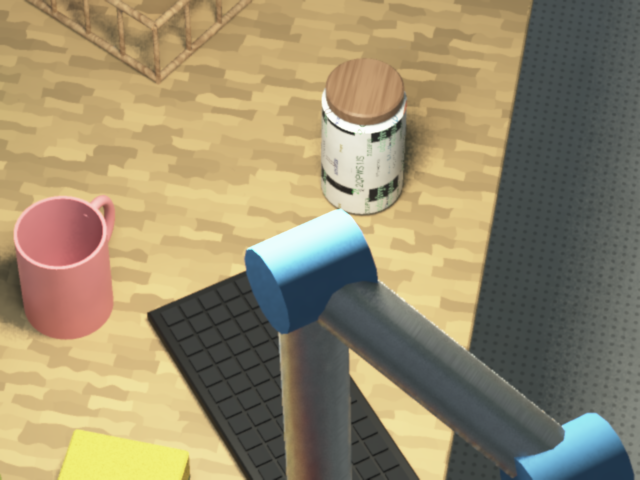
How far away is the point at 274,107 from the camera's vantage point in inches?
94.30

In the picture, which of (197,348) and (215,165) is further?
(215,165)

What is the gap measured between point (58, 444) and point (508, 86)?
594 mm

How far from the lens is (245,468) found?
6.970 feet

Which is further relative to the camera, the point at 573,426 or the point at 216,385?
the point at 216,385

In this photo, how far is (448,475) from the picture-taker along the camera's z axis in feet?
9.419

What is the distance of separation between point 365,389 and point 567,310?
87.0cm

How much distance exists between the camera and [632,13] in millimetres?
3326

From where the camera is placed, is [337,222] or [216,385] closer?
[337,222]

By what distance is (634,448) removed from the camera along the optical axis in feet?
9.502

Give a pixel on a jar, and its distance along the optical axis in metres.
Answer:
[363, 135], 2.216 metres

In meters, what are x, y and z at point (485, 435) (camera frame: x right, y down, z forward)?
(0.111, 0.131, 1.633)

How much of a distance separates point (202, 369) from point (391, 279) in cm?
20.6

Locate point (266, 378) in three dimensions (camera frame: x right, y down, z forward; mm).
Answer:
(-48, 124, 2178)

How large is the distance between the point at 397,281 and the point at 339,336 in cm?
63.0

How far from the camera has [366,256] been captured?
1.627m

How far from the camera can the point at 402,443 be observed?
7.078ft

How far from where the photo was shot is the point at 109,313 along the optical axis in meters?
2.235
